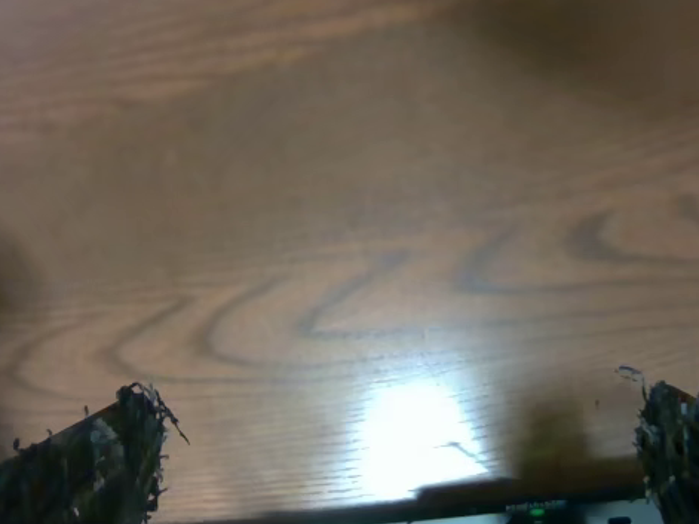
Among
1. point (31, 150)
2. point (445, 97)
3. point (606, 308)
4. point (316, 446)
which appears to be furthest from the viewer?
point (31, 150)

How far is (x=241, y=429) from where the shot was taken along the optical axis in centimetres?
43.2

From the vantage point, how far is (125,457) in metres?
0.087

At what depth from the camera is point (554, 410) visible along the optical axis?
36.0cm

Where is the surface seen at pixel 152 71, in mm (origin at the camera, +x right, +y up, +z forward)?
(-174, 169, 442)

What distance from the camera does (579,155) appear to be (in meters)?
0.348

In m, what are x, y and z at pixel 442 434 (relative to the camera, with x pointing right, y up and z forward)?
(0.076, -0.139, 0.384)

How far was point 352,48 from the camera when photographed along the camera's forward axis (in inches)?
15.46

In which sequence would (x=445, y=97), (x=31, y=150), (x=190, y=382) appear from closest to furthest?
(x=445, y=97), (x=190, y=382), (x=31, y=150)

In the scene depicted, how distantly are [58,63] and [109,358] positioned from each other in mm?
279

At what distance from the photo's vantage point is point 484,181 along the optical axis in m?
0.368

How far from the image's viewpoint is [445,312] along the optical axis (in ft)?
1.245

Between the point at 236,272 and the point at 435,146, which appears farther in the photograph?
the point at 236,272

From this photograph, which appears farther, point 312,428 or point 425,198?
point 312,428

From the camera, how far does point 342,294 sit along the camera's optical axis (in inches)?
15.83

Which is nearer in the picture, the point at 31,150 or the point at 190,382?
the point at 190,382

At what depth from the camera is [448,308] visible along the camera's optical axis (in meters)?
0.379

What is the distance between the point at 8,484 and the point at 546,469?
1.253 feet

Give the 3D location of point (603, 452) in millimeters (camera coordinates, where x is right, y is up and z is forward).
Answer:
(194, -145, 351)

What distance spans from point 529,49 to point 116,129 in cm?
36.4

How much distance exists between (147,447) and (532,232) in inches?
12.80

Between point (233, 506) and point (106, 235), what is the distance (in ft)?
0.891

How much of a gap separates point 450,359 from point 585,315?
4.29 inches
